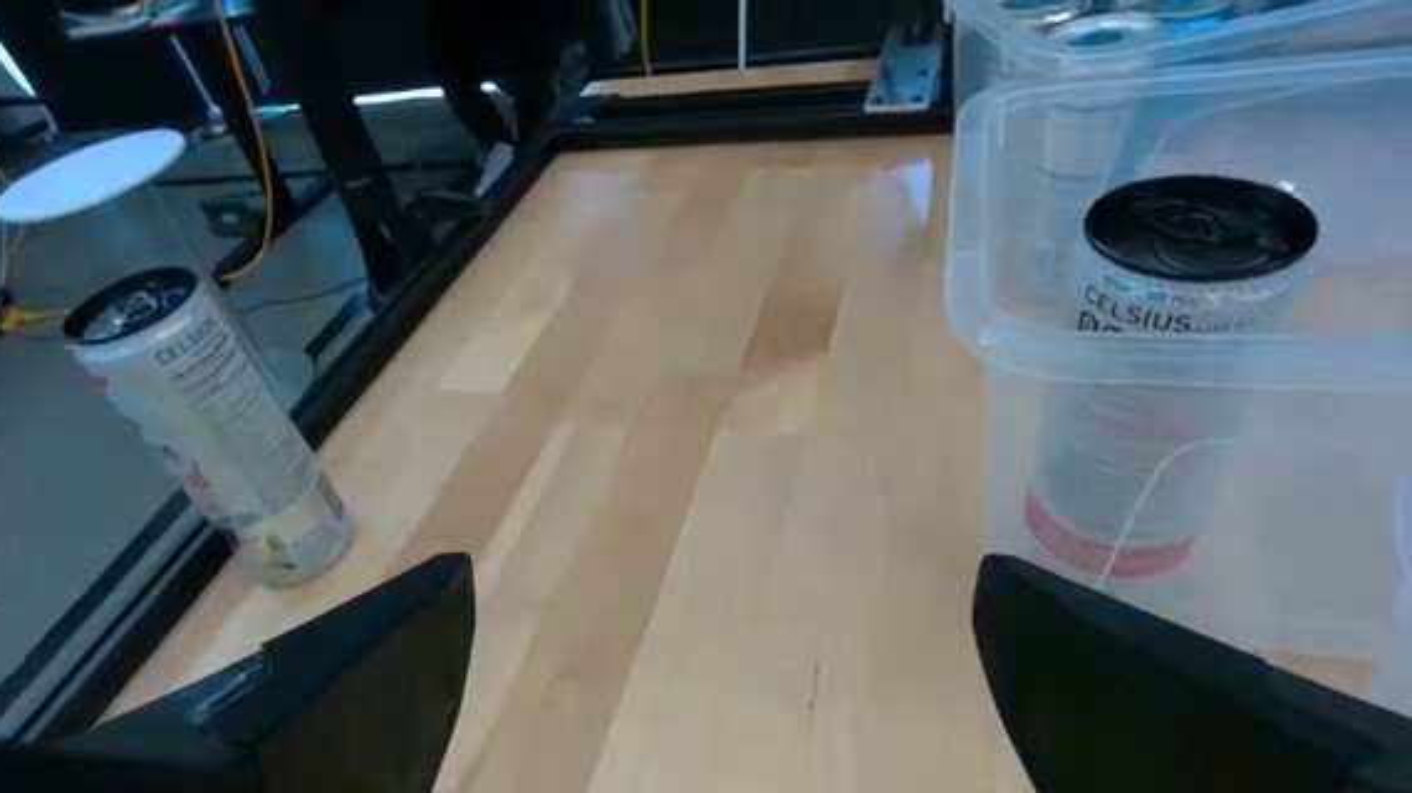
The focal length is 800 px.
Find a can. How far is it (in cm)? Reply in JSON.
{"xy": [159, 345], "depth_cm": 31.1}
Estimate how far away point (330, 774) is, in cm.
7.0
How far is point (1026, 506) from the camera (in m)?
0.295
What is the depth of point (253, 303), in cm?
256.5
